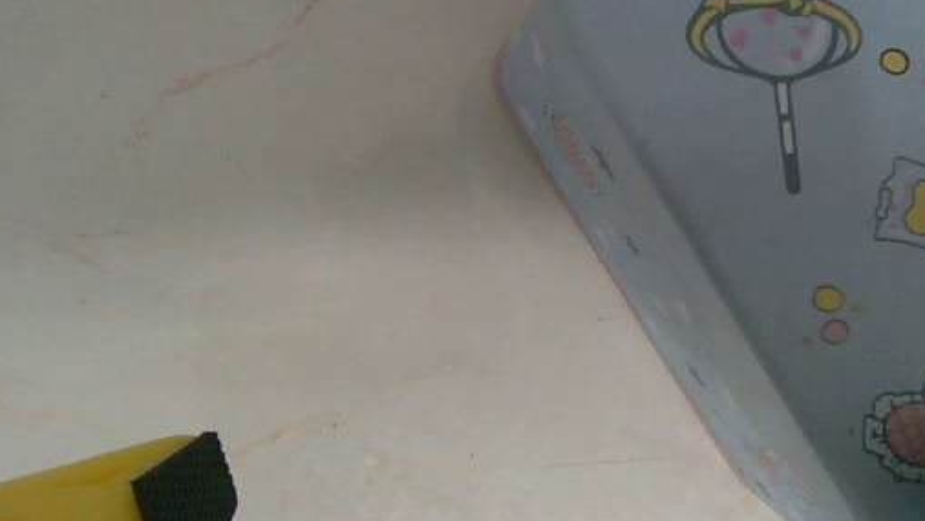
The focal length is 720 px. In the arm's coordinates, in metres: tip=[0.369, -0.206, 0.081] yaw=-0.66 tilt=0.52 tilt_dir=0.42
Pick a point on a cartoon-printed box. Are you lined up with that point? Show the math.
Cartoon-printed box: at (830, 81)
Where the gripper would land: (504, 369)
Offset right in the picture ≈ 0.037 m
Offset up in the picture ≈ 0.052 m
Picture right, in the arm's axes = (cos(yaw), sin(yaw)) = (cos(-0.66), sin(-0.66)) = (0.790, -0.613)
Picture up, in the arm's axes = (-sin(yaw), cos(yaw)) = (0.613, 0.790)
Move = offset right × picture right + offset up × picture up = 0.037 × (0.790, -0.613) + 0.052 × (0.613, 0.790) = (0.061, 0.018) m
Goal = tip + move = (0.369, -0.206) + (0.061, 0.018) = (0.430, -0.188) m
Length of the move = √(0.061² + 0.018²) = 0.064 m
Lined up (within 0.02 m)? 0.064 ≥ 0.02, so no
